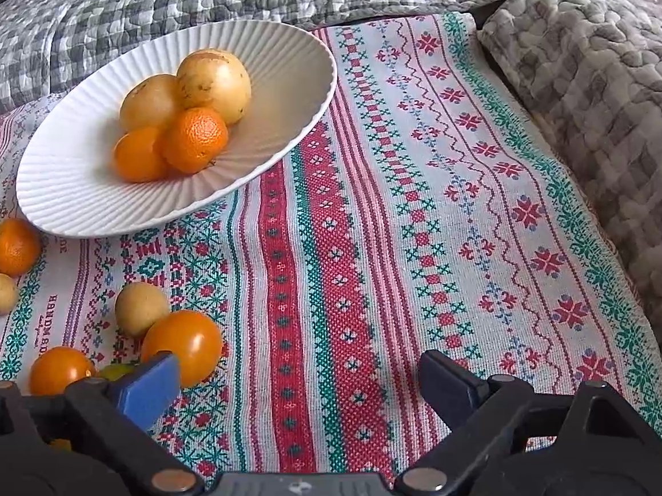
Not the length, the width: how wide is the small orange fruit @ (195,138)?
Approx. 3.9 centimeters
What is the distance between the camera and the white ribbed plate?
Approx. 23.1 centimeters
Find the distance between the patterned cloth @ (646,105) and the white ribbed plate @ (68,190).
Approx. 34.2 centimeters
